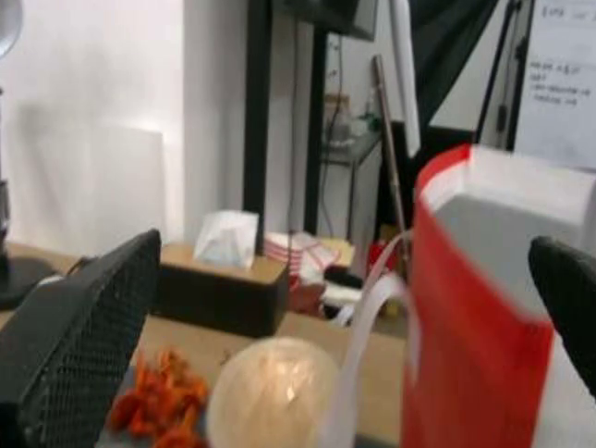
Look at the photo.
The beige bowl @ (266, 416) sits 53.9 centimeters from the camera.
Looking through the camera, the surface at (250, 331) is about 74.3 centimeters away.
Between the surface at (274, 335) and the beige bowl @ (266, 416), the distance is 22.8 centimeters.
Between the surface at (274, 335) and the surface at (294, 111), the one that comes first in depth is the surface at (274, 335).
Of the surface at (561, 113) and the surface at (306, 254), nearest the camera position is the surface at (306, 254).
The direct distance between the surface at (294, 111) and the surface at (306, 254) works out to 31.2 centimeters.
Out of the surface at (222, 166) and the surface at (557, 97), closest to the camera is the surface at (222, 166).
